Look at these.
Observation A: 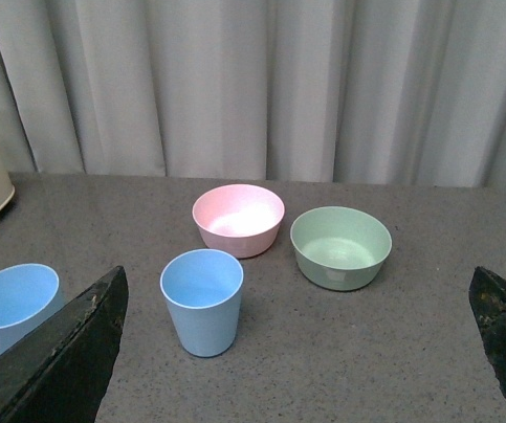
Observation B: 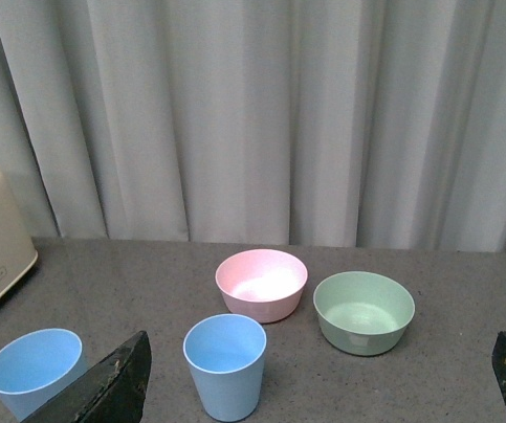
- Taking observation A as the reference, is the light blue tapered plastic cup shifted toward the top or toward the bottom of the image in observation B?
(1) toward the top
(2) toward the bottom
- (2)
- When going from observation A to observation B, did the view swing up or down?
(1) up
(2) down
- (1)
